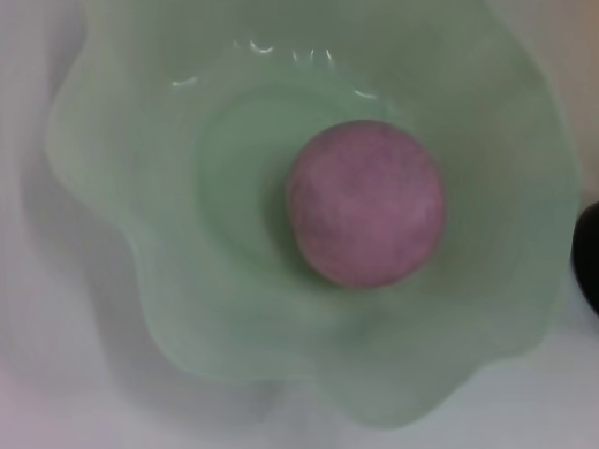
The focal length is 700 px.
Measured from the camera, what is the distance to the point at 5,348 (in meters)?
0.248

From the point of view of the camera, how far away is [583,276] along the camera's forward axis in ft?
1.144

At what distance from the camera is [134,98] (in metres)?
0.270

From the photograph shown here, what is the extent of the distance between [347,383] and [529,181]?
129 millimetres

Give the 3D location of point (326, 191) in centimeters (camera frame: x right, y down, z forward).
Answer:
(1.0, -1.2, 26.1)

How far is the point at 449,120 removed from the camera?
331mm

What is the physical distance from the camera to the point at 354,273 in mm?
269

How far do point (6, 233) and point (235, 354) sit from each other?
0.102 m

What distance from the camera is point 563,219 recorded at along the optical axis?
28.7 cm

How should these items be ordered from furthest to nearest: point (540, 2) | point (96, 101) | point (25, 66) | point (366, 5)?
point (540, 2)
point (366, 5)
point (25, 66)
point (96, 101)

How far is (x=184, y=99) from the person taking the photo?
305 millimetres

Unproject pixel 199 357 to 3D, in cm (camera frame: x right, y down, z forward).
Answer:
(-3.1, 4.1, 22.0)

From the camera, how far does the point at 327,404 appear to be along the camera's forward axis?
0.928ft

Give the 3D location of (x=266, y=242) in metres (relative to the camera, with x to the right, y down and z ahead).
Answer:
(-0.014, 0.008, 0.297)

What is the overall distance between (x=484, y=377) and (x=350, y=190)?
0.381 feet

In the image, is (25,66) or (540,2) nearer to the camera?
(25,66)

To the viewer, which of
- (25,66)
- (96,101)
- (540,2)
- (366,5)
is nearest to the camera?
(96,101)

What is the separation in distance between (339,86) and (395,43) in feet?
0.110

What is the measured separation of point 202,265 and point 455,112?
140 millimetres

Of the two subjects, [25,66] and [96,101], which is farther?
[25,66]

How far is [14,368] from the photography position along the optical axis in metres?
0.247

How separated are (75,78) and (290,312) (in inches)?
4.85

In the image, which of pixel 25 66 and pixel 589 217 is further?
pixel 589 217
